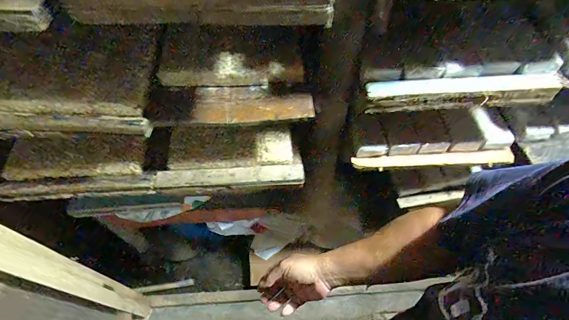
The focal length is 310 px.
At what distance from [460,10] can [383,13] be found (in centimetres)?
9.8

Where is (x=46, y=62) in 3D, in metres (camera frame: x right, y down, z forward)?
(-0.402, -0.165, 0.520)

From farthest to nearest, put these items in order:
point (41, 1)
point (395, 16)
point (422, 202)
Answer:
point (422, 202)
point (395, 16)
point (41, 1)

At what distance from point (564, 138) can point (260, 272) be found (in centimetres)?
107.2

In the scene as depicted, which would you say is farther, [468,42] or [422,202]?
[422,202]

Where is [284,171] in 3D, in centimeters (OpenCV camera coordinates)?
(0.0, 2.5, 66.2)

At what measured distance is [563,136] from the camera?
27.37 inches

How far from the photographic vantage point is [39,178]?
0.63 m

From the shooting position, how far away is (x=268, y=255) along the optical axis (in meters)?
1.29

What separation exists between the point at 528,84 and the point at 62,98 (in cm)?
86.1

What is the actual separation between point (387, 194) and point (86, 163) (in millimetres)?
751

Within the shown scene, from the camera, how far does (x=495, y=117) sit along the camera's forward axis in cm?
67.6

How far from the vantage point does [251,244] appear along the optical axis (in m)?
1.26

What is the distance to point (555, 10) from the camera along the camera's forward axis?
440 millimetres

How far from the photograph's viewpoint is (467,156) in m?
0.70

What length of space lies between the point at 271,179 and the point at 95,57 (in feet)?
1.29

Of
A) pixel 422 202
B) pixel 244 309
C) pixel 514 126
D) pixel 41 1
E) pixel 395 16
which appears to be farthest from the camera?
pixel 244 309

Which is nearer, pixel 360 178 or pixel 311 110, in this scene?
pixel 311 110

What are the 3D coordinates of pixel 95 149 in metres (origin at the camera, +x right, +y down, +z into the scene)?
(-0.405, -0.022, 0.662)

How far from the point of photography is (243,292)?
125.4 cm

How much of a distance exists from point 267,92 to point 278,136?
0.15 m

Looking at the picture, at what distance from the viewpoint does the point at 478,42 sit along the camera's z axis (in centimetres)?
47.7

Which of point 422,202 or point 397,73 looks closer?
point 397,73
